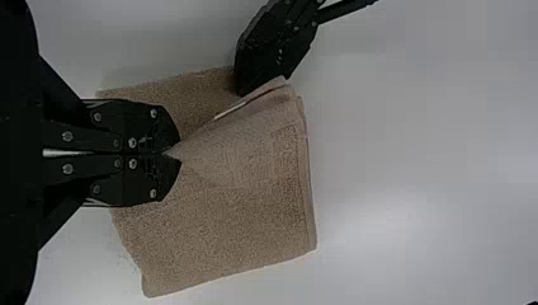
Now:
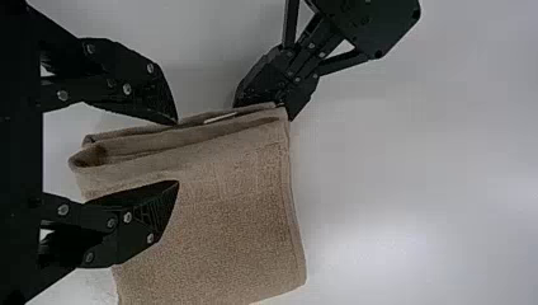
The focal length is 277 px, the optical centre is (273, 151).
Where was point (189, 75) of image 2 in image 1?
[191, 27]
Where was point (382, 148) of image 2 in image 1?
[381, 99]
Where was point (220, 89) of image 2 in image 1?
[221, 41]
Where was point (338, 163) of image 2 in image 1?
[338, 114]
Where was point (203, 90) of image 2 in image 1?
[205, 42]
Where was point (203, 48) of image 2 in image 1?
[203, 0]
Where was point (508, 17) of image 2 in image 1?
out of view
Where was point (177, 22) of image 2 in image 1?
out of view
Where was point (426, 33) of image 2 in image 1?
out of view
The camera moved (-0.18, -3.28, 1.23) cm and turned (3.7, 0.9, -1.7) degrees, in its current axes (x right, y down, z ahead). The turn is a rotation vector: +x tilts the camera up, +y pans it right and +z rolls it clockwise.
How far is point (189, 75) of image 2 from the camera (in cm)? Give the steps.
In image 1: (191, 27)
Lens distortion: small
Without the rotation = (191, 27) rotated by (-3.7, -0.9, 1.7) degrees = (192, 45)
Disparity in y = 45 - 75 = -30 px
Pixels from centre = 45 - 151 = -106 px
Depth = (focal length * move down - pixels from centre * move ahead) / disparity = (277 * (-3.28) - (-106) * 1.23) / (-30) = (-908.56 - (-130.38)) / (-30) = -778.18 / (-30) = 25.9 cm
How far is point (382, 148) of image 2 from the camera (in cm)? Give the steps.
In image 1: (381, 99)
Lens distortion: small
Without the rotation = (381, 99) rotated by (-3.7, -0.9, 1.7) degrees = (376, 121)
Disparity in y = 121 - 148 = -27 px
Pixels from centre = 121 - 151 = -30 px
Depth = (focal length * move down - pixels from centre * move ahead) / disparity = (277 * (-3.28) - (-30) * 1.23) / (-27) = (-908.56 - (-36.9)) / (-27) = -871.66 / (-27) = 32.3 cm
